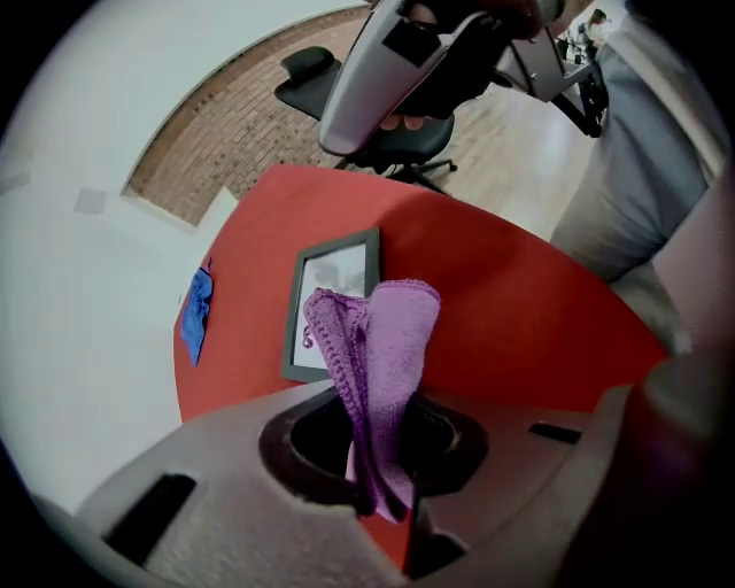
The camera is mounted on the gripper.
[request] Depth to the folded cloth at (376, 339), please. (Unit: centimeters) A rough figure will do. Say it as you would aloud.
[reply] Eight centimetres.
